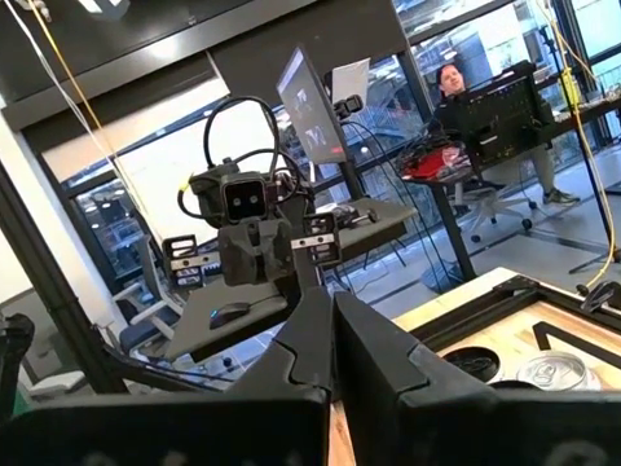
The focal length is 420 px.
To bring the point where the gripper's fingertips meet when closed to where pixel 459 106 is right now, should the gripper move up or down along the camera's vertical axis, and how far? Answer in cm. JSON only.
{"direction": "up", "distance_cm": 70.1}

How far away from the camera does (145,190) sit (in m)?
3.366

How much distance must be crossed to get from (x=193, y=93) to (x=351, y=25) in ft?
4.774

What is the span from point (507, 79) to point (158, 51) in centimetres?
260.0

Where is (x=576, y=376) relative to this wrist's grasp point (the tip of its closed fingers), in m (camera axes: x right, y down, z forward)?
(0.200, 0.094, 0.221)

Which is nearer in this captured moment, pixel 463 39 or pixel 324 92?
pixel 324 92

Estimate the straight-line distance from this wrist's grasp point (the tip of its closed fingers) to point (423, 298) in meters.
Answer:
2.993

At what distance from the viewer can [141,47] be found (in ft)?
10.868

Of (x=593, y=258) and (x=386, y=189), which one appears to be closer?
(x=593, y=258)

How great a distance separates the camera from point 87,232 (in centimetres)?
359.0

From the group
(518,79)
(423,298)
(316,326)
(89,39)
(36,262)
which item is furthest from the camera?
(89,39)

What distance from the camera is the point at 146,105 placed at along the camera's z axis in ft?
11.246

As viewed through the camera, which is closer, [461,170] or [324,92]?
[324,92]

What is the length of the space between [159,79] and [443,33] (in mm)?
2518

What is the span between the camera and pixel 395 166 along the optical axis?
3.583 m

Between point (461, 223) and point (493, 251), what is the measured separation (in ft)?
1.447

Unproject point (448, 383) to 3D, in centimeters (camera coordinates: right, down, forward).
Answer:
(2.0, 2.2, 6.1)

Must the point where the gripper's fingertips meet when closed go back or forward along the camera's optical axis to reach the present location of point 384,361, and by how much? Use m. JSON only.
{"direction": "back", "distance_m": 0.042}

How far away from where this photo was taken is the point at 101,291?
345.7 centimetres

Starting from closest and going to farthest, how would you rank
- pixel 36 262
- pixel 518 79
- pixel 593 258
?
pixel 36 262, pixel 518 79, pixel 593 258

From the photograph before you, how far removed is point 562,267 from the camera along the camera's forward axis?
261.4cm

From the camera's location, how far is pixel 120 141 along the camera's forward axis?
3.442 m

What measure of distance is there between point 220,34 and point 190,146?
3.090 feet

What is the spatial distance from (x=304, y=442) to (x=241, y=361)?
10.645 ft

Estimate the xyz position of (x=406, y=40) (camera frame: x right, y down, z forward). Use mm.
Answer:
(831, -1659, 3620)

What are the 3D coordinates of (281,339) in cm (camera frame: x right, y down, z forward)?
(-0.5, 1.9, 7.5)

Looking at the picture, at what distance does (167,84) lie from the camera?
11.239 feet
